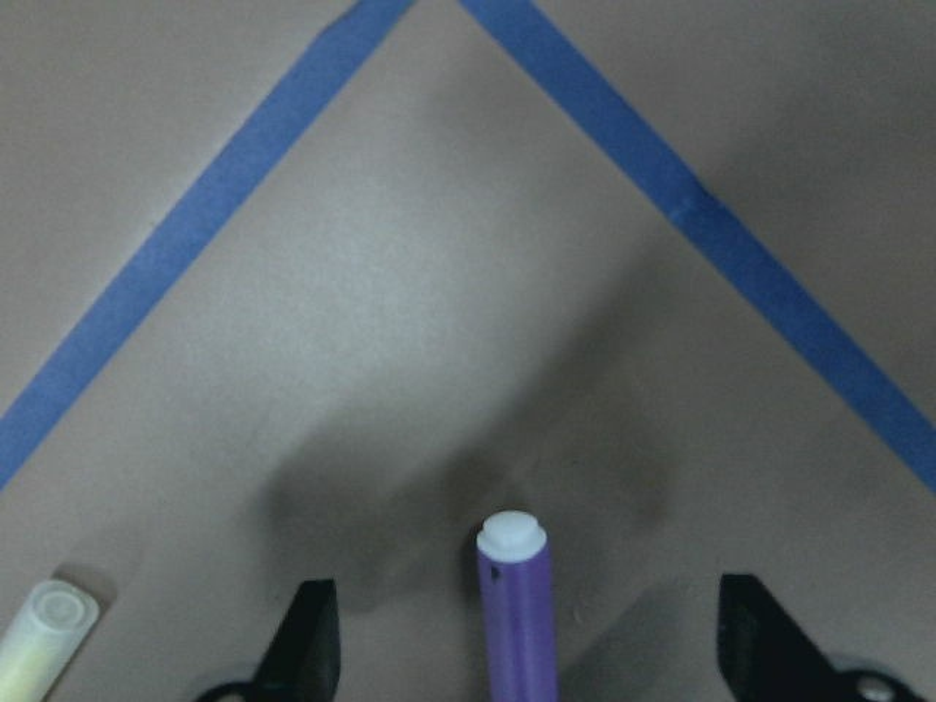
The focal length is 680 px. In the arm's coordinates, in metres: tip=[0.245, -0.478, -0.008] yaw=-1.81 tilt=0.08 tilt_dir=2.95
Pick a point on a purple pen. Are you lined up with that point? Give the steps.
Purple pen: pixel (512, 540)
Spot straight below the gripper: (524, 596)
Offset right in the picture: about -0.003 m
Offset up in the picture: about 0.020 m
Picture right, in the arm's axes = (cos(yaw), sin(yaw)) = (cos(-1.81), sin(-1.81)) = (-0.237, -0.972)
Picture up, in the arm's axes = (-sin(yaw), cos(yaw)) = (0.972, -0.237)
Move = offset right * picture right + offset up * picture up = -0.003 * (-0.237, -0.972) + 0.020 * (0.972, -0.237) = (0.020, -0.002) m
Target = tip + move = (0.245, -0.478) + (0.020, -0.002) = (0.265, -0.480) m
Length of the move = sqrt(0.020^2 + (-0.002)^2) = 0.02010 m
Lined up (within 0.02 m)? 0.02010 >= 0.02, so no
